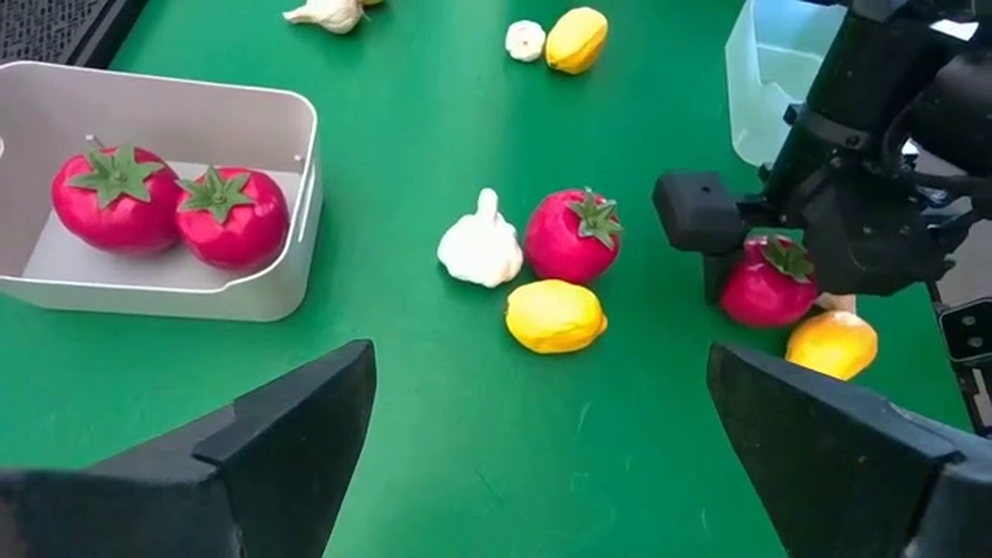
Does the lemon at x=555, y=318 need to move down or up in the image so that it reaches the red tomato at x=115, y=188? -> up
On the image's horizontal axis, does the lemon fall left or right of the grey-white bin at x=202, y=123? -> right
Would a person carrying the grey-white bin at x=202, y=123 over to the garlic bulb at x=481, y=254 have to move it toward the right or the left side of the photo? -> right
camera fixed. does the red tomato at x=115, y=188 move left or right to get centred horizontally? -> right
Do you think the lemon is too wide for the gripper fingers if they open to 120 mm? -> no
